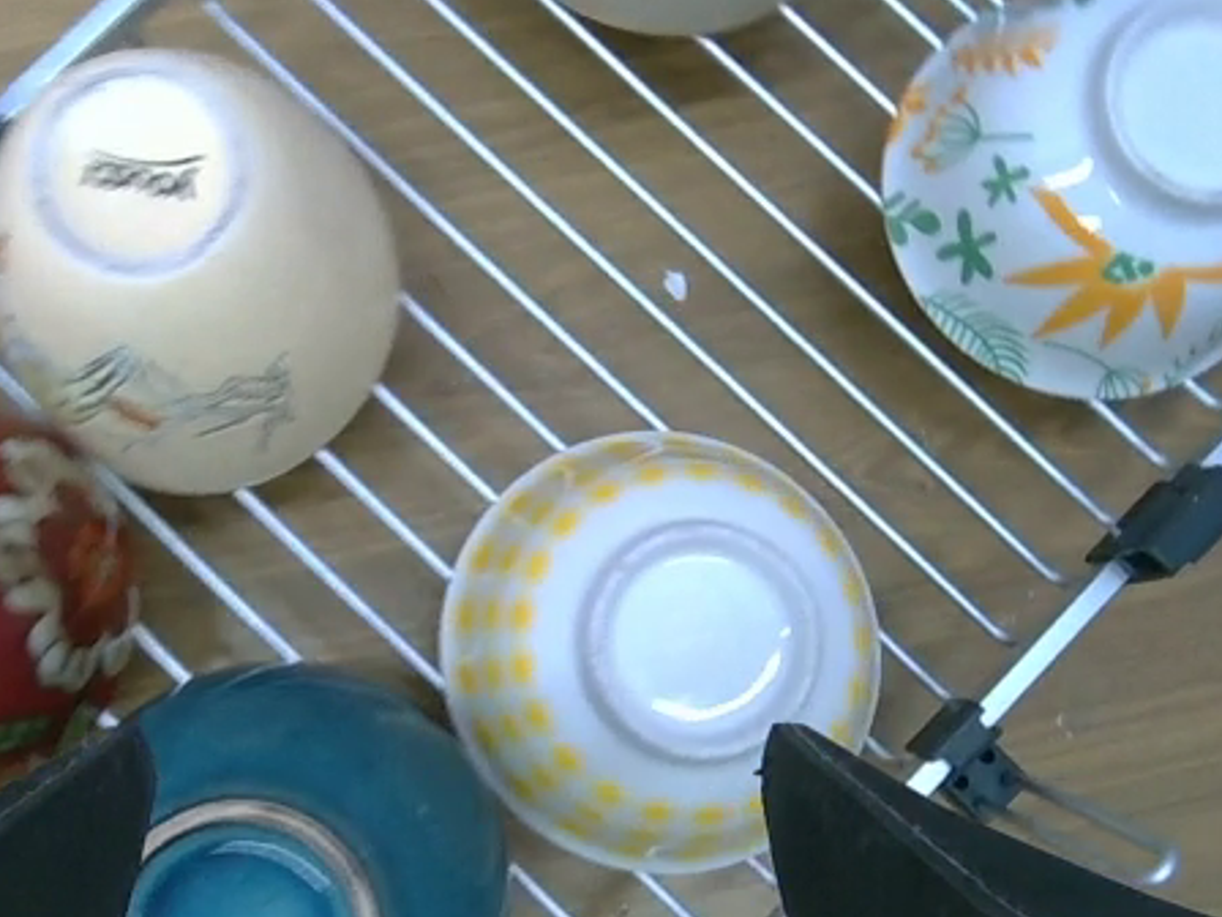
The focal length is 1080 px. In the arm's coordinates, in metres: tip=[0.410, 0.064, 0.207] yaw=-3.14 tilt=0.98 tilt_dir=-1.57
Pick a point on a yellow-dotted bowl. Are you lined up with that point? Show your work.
Yellow-dotted bowl: pixel (656, 604)
Where the gripper would land, going straight down: (467, 742)
Offset right in the picture ≈ 0.043 m
Offset up in the picture ≈ 0.032 m
Picture right, in the arm's axes = (cos(yaw), sin(yaw)) = (cos(-3.14), sin(-3.14)) = (-1.000, -0.002)
Picture up, in the arm's axes = (-sin(yaw), cos(yaw)) = (0.002, -1.000)
Move = offset right * picture right + offset up * picture up = 0.043 * (-1.000, -0.002) + 0.032 * (0.002, -1.000) = (-0.043, -0.032) m
Target = tip + move = (0.410, 0.064) + (-0.043, -0.032) = (0.367, 0.032) m
Length of the move = sqrt((-0.043)^2 + (-0.032)^2) = 0.054 m
Lined up (within 0.02 m)? 0.054 >= 0.02, so no
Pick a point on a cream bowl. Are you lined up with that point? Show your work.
Cream bowl: pixel (189, 238)
Where the gripper would land, going straight down: (467, 742)
Offset right in the picture ≈ -0.061 m
Offset up in the picture ≈ 0.113 m
Picture right, in the arm's axes = (cos(yaw), sin(yaw)) = (cos(-3.14), sin(-3.14)) = (-1.000, -0.002)
Picture up, in the arm's axes = (-sin(yaw), cos(yaw)) = (0.002, -1.000)
Move = offset right * picture right + offset up * picture up = -0.061 * (-1.000, -0.002) + 0.113 * (0.002, -1.000) = (0.061, -0.113) m
Target = tip + move = (0.410, 0.064) + (0.061, -0.113) = (0.471, -0.049) m
Length of the move = sqrt(0.061^2 + (-0.113)^2) = 0.128 m
Lined up (within 0.02 m)? 0.128 >= 0.02, so no
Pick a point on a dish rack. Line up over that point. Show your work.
Dish rack: pixel (631, 222)
Where the gripper would land, going straight down: (467, 742)
Offset right in the picture ≈ 0.053 m
Offset up in the picture ≈ 0.169 m
Picture right, in the arm's axes = (cos(yaw), sin(yaw)) = (cos(-3.14), sin(-3.14)) = (-1.000, -0.002)
Picture up, in the arm's axes = (-sin(yaw), cos(yaw)) = (0.002, -1.000)
Move = offset right * picture right + offset up * picture up = 0.053 * (-1.000, -0.002) + 0.169 * (0.002, -1.000) = (-0.053, -0.169) m
Target = tip + move = (0.410, 0.064) + (-0.053, -0.169) = (0.357, -0.105) m
Length of the move = sqrt((-0.053)^2 + (-0.169)^2) = 0.177 m
Already lined up (within 0.02 m)? 0.177 >= 0.02, so no
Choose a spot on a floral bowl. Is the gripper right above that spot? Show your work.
Floral bowl: pixel (1108, 154)
Where the gripper would land, going straight down: (467, 742)
Offset right in the picture ≈ 0.156 m
Offset up in the picture ≈ 0.141 m
Picture right, in the arm's axes = (cos(yaw), sin(yaw)) = (cos(-3.14), sin(-3.14)) = (-1.000, -0.002)
Picture up, in the arm's axes = (-sin(yaw), cos(yaw)) = (0.002, -1.000)
Move = offset right * picture right + offset up * picture up = 0.156 * (-1.000, -0.002) + 0.141 * (0.002, -1.000) = (-0.156, -0.141) m
Target = tip + move = (0.410, 0.064) + (-0.156, -0.141) = (0.254, -0.077) m
Length of the move = sqrt((-0.156)^2 + (-0.141)^2) = 0.210 m
Lined up (within 0.02 m)? 0.210 >= 0.02, so no
